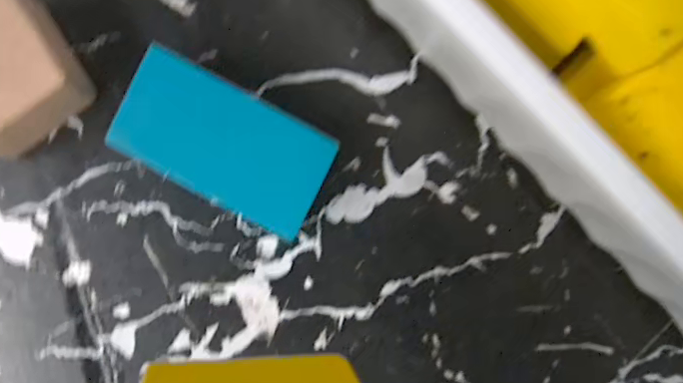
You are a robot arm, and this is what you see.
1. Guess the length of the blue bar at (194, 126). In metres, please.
Estimated 0.050 m.
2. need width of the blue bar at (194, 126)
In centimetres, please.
Looks like 2.5 cm.
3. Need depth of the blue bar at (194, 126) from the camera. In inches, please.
It's roughly 6.2 in from the lens.
